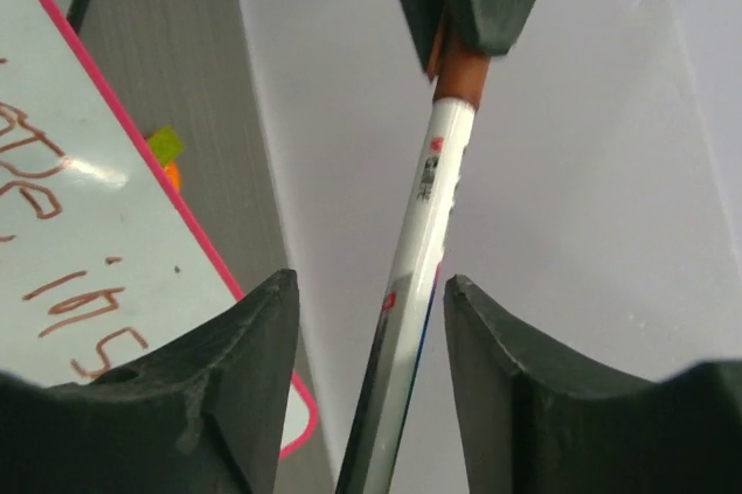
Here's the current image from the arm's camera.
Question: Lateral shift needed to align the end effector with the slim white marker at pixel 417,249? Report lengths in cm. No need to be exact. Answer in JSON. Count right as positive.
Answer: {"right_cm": 1}

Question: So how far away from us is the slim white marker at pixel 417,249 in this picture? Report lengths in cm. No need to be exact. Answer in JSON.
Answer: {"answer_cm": 11}

